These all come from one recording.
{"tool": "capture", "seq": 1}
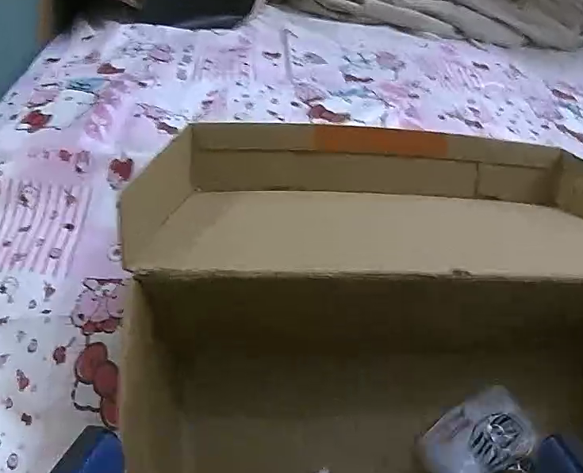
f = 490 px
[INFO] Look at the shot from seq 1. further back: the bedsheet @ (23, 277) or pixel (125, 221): The bedsheet @ (23, 277)
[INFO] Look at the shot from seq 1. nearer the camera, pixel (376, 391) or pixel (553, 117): Pixel (376, 391)
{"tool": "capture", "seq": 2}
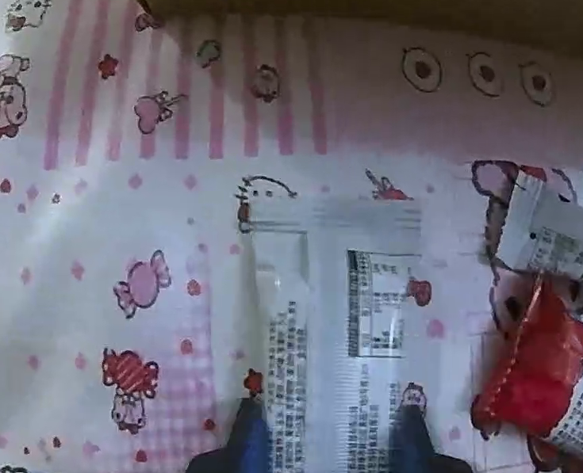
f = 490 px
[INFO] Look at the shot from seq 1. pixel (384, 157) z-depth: 344 mm
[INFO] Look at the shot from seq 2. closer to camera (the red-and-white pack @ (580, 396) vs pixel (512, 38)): The red-and-white pack @ (580, 396)
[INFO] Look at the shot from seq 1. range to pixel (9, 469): 235 mm
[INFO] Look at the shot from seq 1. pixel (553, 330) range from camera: 240 mm
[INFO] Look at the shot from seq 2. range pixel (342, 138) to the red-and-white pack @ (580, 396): 100 mm
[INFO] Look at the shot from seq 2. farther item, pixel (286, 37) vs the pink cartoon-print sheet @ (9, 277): Pixel (286, 37)
